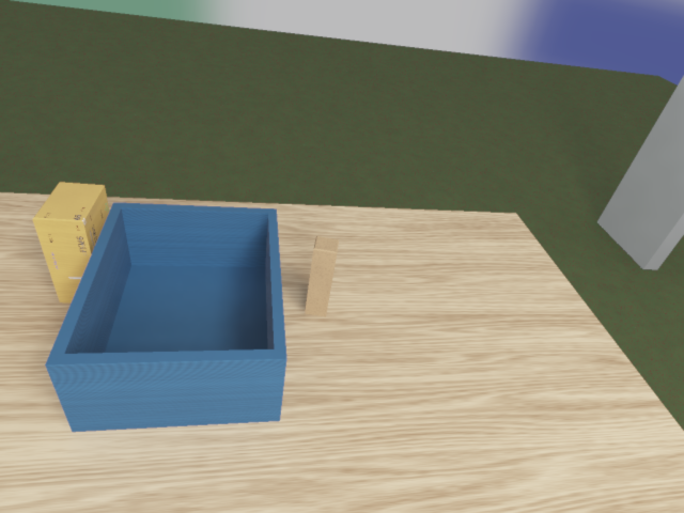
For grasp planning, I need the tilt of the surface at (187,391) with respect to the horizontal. 90°.
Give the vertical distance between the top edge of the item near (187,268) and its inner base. 2.1 inches.
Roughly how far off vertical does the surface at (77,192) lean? 90°.
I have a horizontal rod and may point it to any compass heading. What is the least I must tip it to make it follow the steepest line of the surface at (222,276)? 0°.
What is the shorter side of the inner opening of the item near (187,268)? 4.1 inches.
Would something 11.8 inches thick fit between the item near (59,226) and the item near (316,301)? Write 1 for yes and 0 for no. 0
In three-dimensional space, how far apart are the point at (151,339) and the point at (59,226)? 3.6 inches.
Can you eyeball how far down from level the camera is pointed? 38°.
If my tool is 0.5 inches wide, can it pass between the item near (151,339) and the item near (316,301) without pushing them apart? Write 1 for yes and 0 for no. 1
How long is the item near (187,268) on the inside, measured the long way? 5.2 inches.
